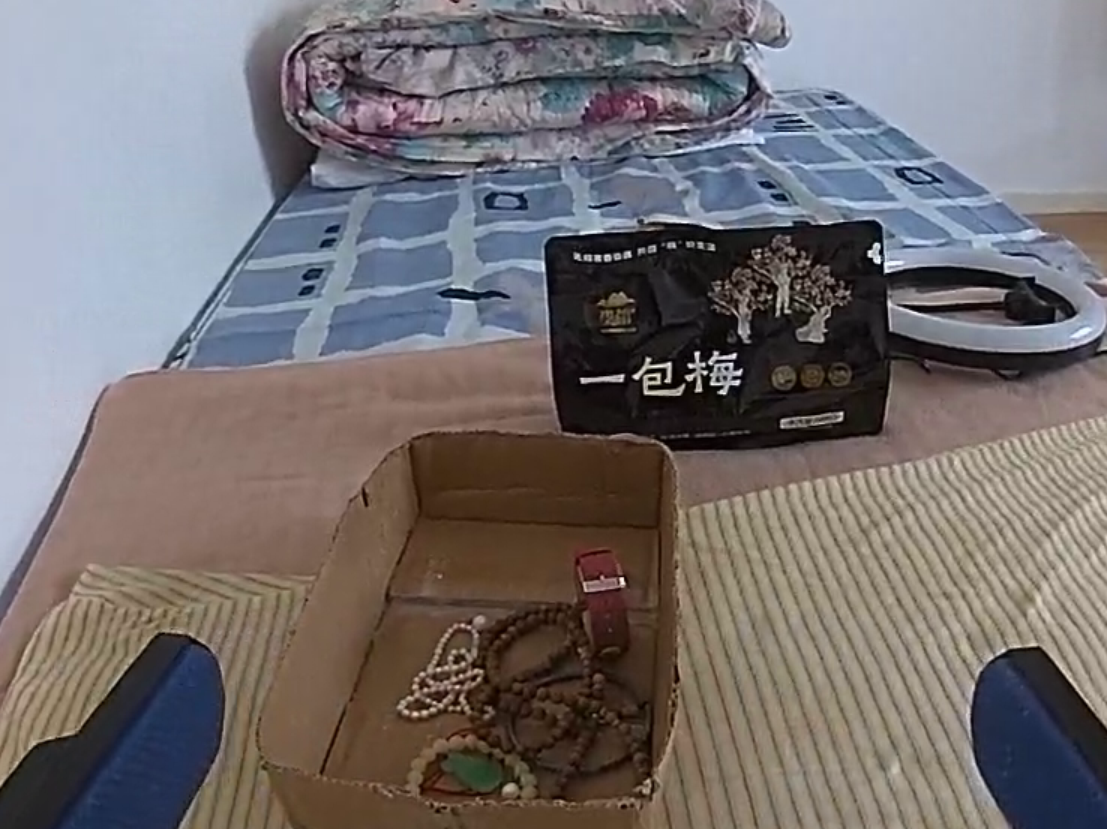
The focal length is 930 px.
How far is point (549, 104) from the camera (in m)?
1.316
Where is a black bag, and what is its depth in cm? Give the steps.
Position in the image: (680, 332)
Opposite edges: (551, 338), (885, 331)
Size in the image = sqrt((885 - 551)^2 + (338 - 331)^2) = 334 px
Actual size: about 23.3 cm
Distance from the camera = focal length * actual size / size in the image = 930 * 23.3 / 334 = 64.9 cm
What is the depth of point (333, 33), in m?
1.194
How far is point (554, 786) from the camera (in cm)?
39.4
